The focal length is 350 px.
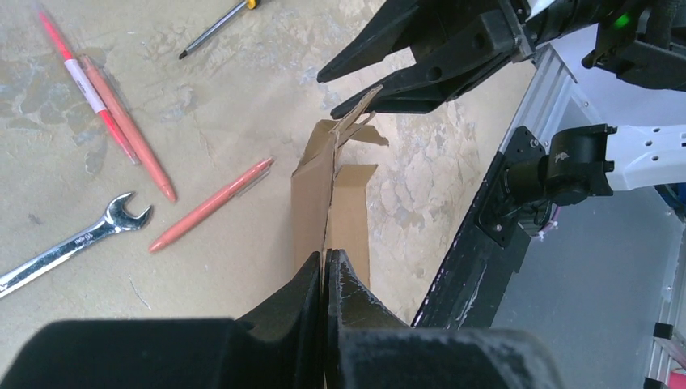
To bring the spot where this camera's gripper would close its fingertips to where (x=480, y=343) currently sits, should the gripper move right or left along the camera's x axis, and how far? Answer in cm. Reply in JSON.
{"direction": "right", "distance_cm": 2.1}

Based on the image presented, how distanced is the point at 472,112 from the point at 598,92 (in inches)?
12.84

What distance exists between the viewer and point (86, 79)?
297 millimetres

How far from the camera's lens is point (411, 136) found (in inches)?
18.44

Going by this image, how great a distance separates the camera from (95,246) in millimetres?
292

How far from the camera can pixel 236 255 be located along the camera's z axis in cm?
34.4

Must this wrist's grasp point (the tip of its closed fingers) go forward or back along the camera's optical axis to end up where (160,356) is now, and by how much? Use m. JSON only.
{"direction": "back", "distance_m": 0.116}

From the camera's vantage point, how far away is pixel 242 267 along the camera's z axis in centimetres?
34.6

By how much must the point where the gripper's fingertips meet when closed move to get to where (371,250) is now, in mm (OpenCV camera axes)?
(36, 39, 268)

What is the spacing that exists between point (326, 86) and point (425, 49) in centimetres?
19.0

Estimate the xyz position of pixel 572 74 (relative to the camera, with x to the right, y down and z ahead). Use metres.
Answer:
(0.431, -0.237, 0.662)

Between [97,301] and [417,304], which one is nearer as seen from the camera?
[97,301]

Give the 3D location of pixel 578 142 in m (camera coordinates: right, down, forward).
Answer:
(0.278, -0.067, 0.416)

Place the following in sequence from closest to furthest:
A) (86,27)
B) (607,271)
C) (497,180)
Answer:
(86,27), (497,180), (607,271)

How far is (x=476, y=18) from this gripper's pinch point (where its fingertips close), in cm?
14.2

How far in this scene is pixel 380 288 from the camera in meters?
0.416

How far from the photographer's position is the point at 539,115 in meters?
0.601

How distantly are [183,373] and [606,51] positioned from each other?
0.989ft

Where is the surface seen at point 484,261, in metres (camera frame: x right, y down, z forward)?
(0.195, 0.091, 0.494)

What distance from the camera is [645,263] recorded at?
0.700 metres

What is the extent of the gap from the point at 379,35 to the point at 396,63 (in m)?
0.266

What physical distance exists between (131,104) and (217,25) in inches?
4.74

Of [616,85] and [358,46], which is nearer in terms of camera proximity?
[358,46]

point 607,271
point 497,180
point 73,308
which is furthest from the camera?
point 607,271

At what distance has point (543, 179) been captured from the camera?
46.5cm

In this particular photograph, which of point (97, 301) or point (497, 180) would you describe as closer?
point (97, 301)

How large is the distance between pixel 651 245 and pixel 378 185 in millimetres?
676
